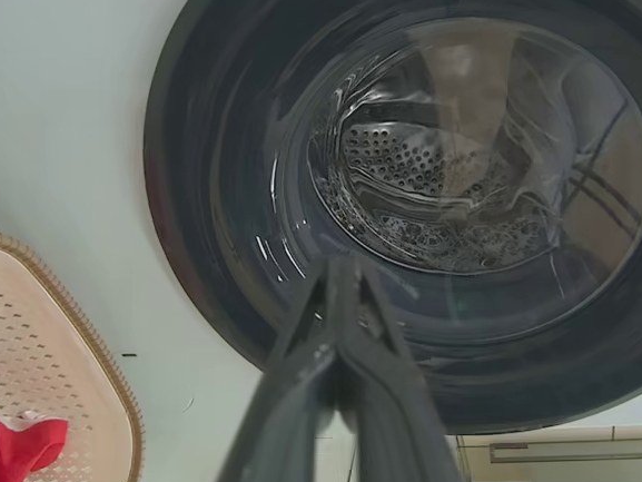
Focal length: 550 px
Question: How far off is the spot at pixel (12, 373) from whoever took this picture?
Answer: The spot at pixel (12, 373) sits about 484 millimetres away.

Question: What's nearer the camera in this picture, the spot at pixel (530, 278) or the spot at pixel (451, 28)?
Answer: Pretty sure it's the spot at pixel (451, 28).

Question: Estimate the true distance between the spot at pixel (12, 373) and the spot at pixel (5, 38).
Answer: About 289 millimetres apart.

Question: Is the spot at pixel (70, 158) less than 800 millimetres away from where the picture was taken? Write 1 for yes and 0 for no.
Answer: 1

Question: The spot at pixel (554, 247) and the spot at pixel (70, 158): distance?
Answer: My estimate is 438 millimetres.

